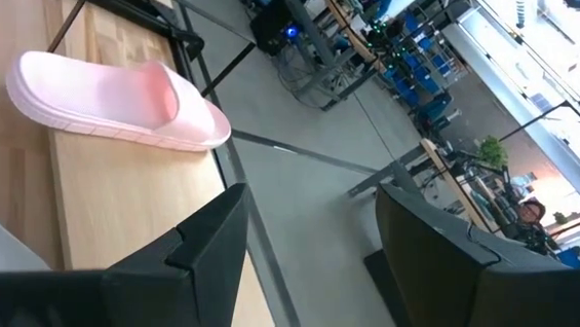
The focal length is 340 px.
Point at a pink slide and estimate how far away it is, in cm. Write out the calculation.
Position in the image: (116, 101)
Endpoints: (6, 79), (224, 115)
Apparent span = sqrt((224 - 6)**2 + (115 - 79)**2) = 221 px
Actual span ~ 23.4 cm
Depth = focal length * actual span / apparent span = 340 * 23.4 / 221 = 36.0 cm
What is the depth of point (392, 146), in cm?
488.5
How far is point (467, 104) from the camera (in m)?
4.704
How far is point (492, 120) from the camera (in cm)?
453.9
